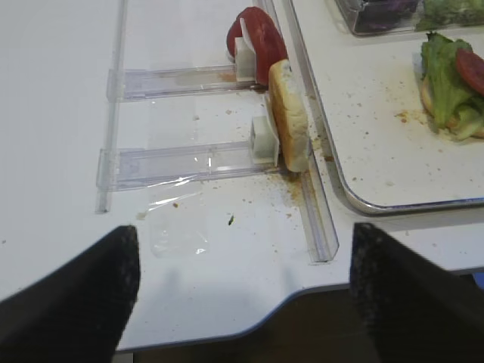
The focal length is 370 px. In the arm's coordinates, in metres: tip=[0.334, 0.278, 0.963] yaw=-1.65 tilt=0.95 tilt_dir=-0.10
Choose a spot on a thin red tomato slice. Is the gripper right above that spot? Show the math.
Thin red tomato slice: pixel (470, 63)
Going straight down, the gripper lands at: (235, 331)
Offset right in the picture ~ 0.208 m
Offset up in the picture ~ 0.212 m
Picture right, in the arm's axes = (cos(yaw), sin(yaw)) = (cos(-1.65), sin(-1.65)) = (-0.079, -0.997)
Picture up, in the arm's axes = (-sin(yaw), cos(yaw)) = (0.997, -0.079)
Move = offset right * picture right + offset up * picture up = 0.208 * (-0.079, -0.997) + 0.212 * (0.997, -0.079) = (0.195, -0.224) m
Goal = tip + move = (0.334, 0.278) + (0.195, -0.224) = (0.529, 0.054) m
Length of the move = sqrt(0.195**2 + (-0.224)**2) = 0.297 m
Lined up (within 0.02 m)? 0.297 >= 0.02, so no
